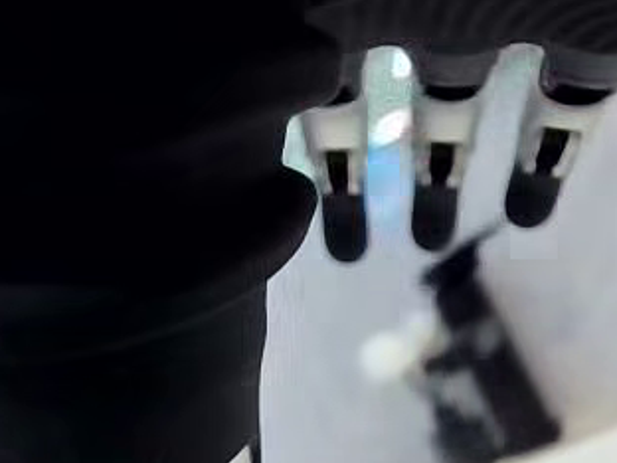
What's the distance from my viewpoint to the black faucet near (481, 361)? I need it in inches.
19.5 in
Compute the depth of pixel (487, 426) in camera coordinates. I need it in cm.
46.3 cm
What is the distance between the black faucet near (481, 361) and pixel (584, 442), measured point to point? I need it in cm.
11.4 cm
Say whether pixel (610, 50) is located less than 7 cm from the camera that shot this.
No
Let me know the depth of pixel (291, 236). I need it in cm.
6.8 cm
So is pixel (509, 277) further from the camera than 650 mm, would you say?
No
